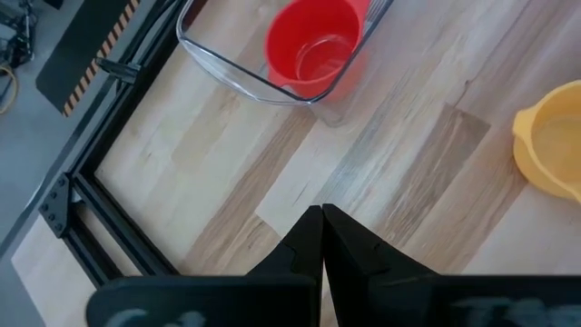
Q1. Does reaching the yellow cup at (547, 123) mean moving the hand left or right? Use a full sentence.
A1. To bring the tool in line with the yellow cup at (547, 123), nudge it right.

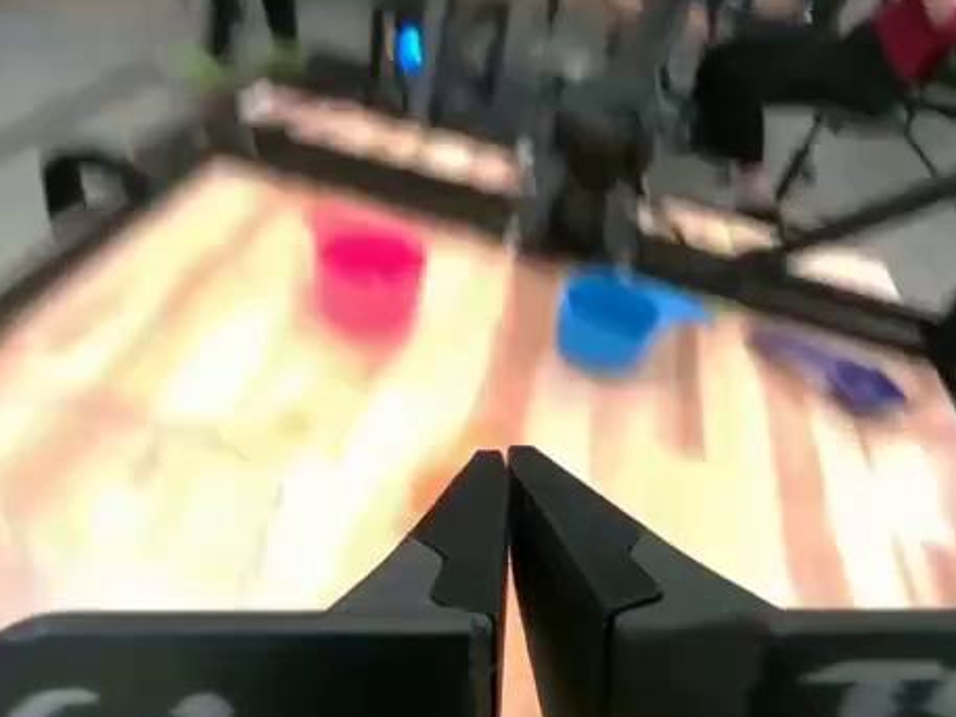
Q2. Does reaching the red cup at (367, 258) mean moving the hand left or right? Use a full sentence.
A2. To bring the tool in line with the red cup at (367, 258), nudge it left.

